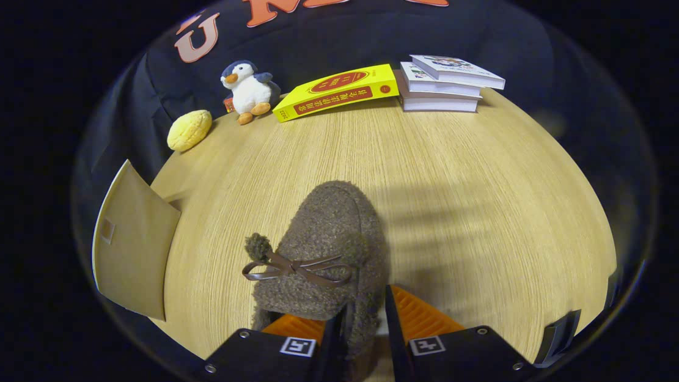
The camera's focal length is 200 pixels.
please estimate depth for the table at (466,212)
Approximately 18.7 cm.
please estimate depth for the spot at (324,308)
Approximately 9.7 cm.
please estimate depth for the spot at (428,250)
Approximately 17.4 cm.
please estimate depth for the spot at (280,225)
Approximately 23.6 cm.
please estimate depth for the spot at (335,260)
Approximately 12.6 cm.
